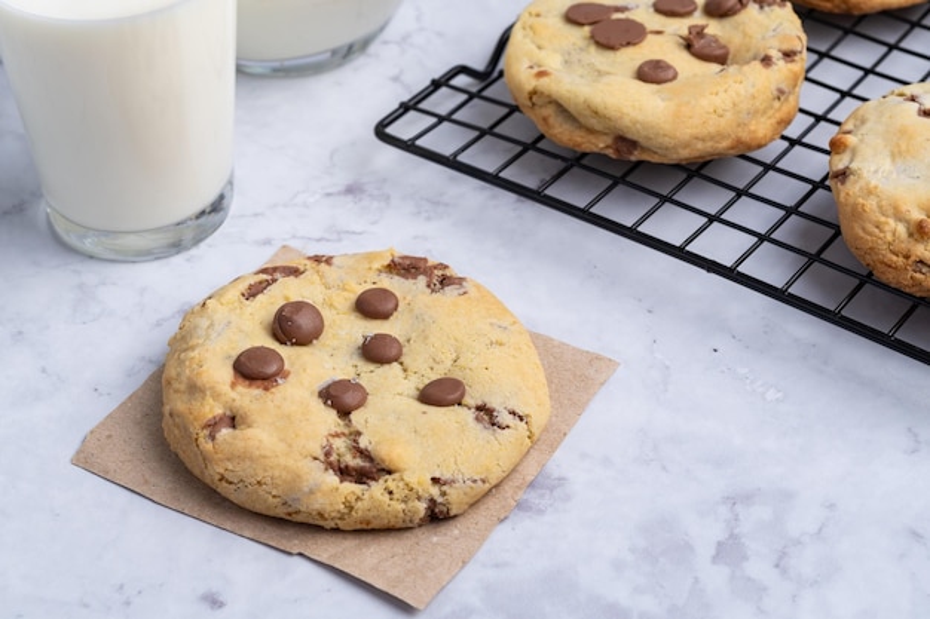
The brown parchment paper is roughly 0.114 m across.
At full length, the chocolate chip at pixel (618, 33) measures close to 0.017 m.
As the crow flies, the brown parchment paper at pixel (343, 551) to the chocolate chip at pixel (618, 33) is 0.204 m.
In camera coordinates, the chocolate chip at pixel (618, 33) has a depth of 0.564 m.
